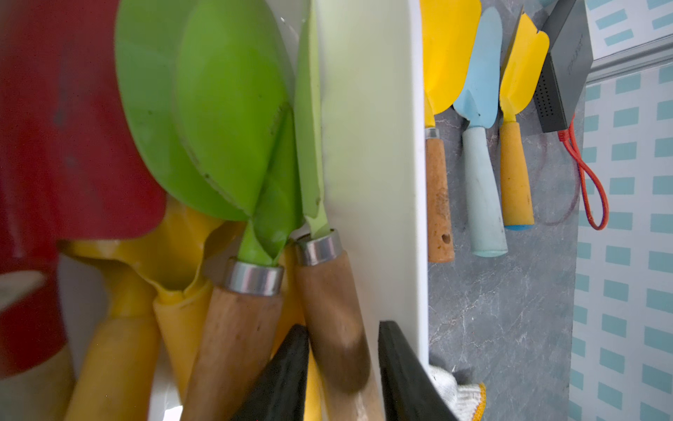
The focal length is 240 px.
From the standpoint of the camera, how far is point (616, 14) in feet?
1.188

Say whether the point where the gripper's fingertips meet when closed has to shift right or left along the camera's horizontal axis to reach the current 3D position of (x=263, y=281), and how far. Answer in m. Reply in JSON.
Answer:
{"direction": "left", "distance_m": 0.024}

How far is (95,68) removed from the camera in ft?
0.209

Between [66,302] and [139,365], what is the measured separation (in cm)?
2.7

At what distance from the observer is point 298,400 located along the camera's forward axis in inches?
2.88

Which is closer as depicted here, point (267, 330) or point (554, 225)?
point (267, 330)

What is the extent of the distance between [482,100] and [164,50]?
241mm

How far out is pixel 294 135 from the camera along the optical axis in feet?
0.285

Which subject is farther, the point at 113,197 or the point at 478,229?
the point at 478,229

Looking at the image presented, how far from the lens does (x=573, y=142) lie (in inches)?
15.09

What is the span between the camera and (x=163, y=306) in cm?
7.4

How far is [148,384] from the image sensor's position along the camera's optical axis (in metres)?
0.074

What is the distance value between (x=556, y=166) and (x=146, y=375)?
492mm

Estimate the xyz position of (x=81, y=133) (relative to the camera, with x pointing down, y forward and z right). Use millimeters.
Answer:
(-17, 61, -67)

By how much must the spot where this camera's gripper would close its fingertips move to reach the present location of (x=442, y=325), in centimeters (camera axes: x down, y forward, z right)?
(5.0, 11.2, 9.0)

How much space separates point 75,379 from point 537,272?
43.9 centimetres

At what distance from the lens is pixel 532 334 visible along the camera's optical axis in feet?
1.059

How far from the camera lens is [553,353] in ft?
1.212

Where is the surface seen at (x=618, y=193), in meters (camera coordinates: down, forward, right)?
(-0.017, 0.444, 0.527)

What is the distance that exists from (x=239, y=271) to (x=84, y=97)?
59 millimetres

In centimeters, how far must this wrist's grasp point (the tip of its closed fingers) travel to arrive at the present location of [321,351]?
1.3

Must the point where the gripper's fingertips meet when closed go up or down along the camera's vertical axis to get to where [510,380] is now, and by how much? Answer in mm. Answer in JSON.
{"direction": "down", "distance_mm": 151}

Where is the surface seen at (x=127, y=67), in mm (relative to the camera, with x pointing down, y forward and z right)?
(-35, 64, -58)

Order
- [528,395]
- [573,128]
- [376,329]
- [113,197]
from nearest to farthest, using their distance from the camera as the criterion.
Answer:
[113,197] < [376,329] < [528,395] < [573,128]

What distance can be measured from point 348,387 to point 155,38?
121 millimetres

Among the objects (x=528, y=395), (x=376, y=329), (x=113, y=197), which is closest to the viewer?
(x=113, y=197)

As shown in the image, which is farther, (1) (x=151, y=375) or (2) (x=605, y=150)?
(2) (x=605, y=150)
